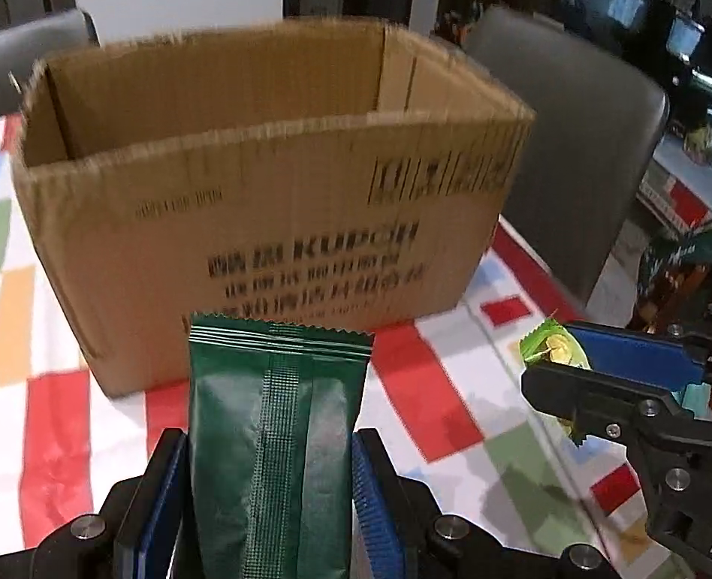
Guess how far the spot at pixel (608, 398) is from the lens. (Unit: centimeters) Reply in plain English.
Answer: I'd estimate 12.0 cm.
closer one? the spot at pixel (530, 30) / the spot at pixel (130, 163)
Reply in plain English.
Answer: The spot at pixel (130, 163), by the look of it.
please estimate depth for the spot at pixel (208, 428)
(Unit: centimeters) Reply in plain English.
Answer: 10.9 cm.
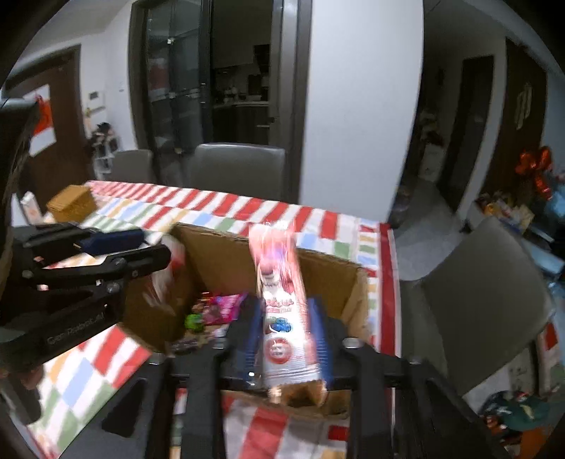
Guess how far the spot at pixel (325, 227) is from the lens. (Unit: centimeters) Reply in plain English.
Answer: I'd estimate 49.7 cm.
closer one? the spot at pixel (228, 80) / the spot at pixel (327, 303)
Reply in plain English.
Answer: The spot at pixel (327, 303), by the look of it.
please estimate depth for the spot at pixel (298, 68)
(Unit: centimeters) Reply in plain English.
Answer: 87.3 cm.
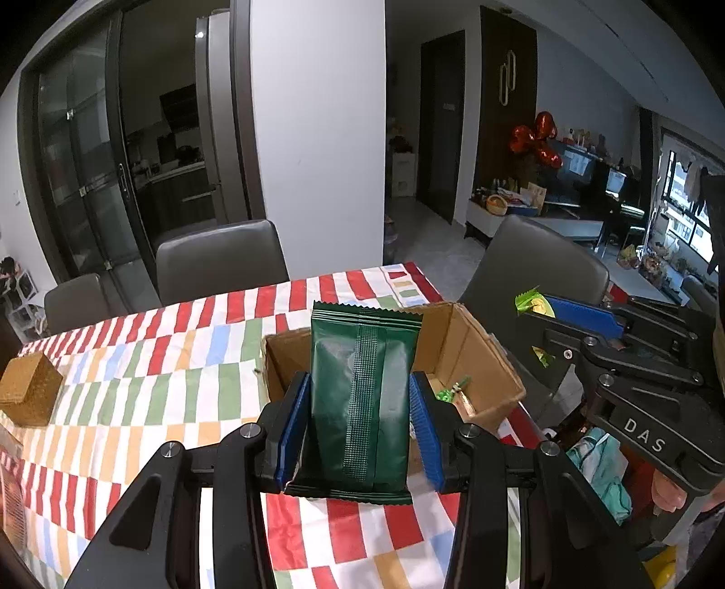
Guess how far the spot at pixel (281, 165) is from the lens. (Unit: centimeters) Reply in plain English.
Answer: I'd estimate 108.1 cm.
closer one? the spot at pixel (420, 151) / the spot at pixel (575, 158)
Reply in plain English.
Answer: The spot at pixel (575, 158), by the look of it.
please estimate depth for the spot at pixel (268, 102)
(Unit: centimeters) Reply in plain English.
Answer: 88.1 cm.
